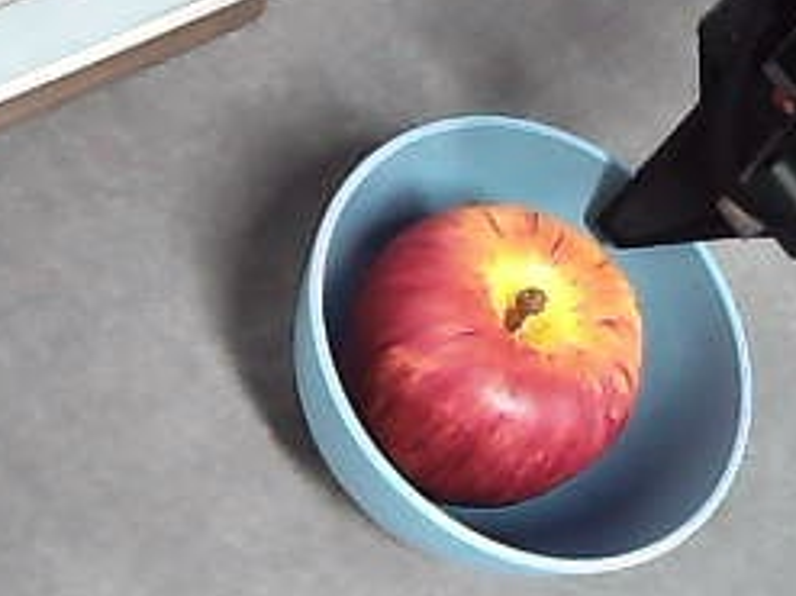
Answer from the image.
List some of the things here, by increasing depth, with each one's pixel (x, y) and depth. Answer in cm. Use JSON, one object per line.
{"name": "red apple", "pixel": [494, 352], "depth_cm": 34.6}
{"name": "blue bowl", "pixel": [681, 449], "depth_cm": 38.1}

